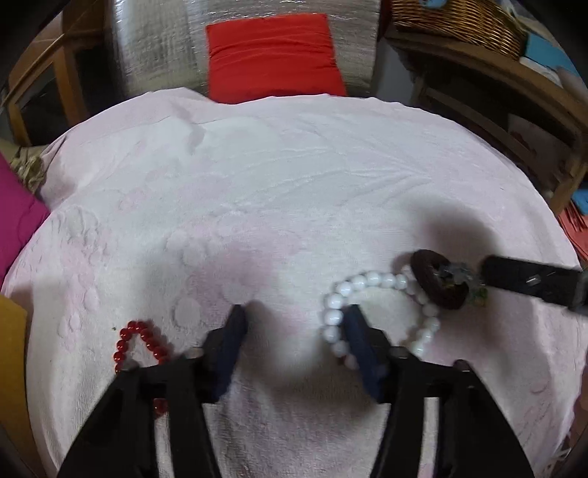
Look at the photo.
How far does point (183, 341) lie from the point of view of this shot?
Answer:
11.0 cm or so.
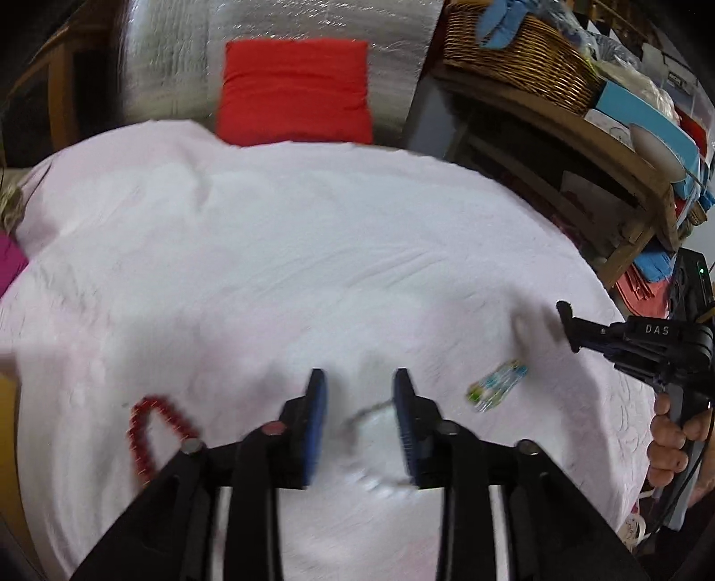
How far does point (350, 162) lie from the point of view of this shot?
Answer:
41.6 cm or so.
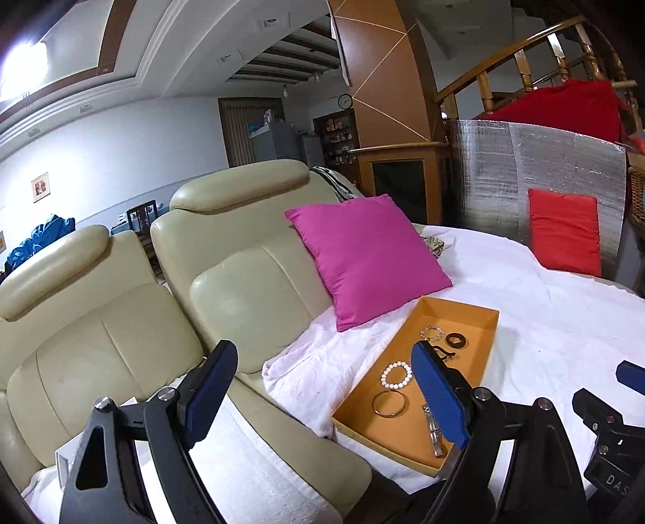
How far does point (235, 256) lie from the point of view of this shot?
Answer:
63.2 cm or so.
